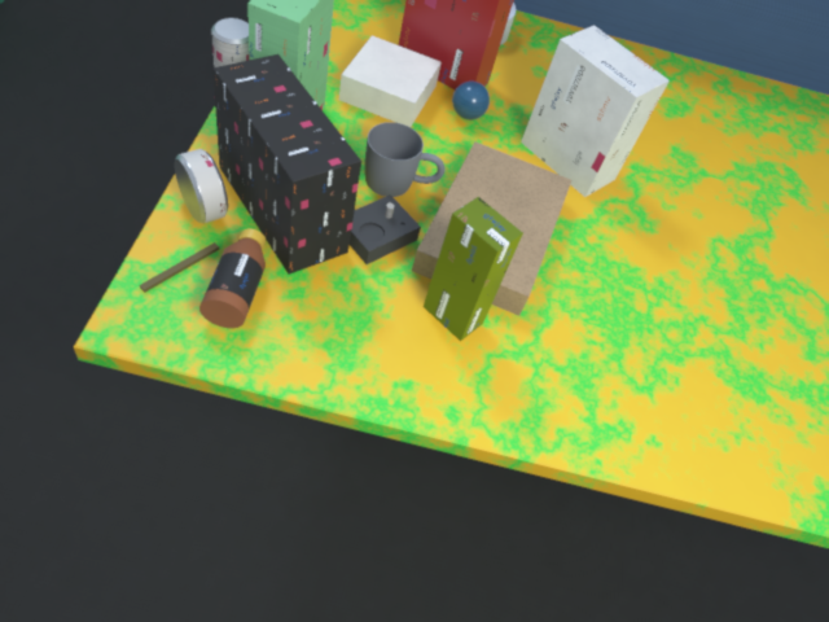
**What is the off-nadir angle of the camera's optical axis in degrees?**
Roughly 37°.

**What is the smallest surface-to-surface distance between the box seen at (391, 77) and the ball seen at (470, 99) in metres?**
Roughly 0.038 metres.

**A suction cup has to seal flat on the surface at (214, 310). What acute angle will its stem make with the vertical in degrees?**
Roughly 90°.

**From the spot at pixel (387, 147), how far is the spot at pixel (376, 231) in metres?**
Roughly 0.151 metres.

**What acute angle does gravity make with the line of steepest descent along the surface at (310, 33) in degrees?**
Roughly 0°.

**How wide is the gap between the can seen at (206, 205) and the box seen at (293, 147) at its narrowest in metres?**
Roughly 0.031 metres.

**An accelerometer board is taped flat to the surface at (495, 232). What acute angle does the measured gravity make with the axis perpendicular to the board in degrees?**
Roughly 0°.

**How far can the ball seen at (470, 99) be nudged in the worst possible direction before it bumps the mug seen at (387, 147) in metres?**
Roughly 0.139 metres.

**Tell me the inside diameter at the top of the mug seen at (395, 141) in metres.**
Roughly 0.071 metres.

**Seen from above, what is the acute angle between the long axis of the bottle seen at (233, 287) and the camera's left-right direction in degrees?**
Roughly 81°.

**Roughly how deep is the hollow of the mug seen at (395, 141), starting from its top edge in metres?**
Roughly 0.065 metres.

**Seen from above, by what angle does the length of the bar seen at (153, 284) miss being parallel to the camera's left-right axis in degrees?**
Roughly 47°.

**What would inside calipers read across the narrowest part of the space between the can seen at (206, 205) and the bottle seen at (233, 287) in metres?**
Roughly 0.035 metres.

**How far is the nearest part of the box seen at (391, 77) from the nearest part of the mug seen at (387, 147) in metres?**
Roughly 0.084 metres.

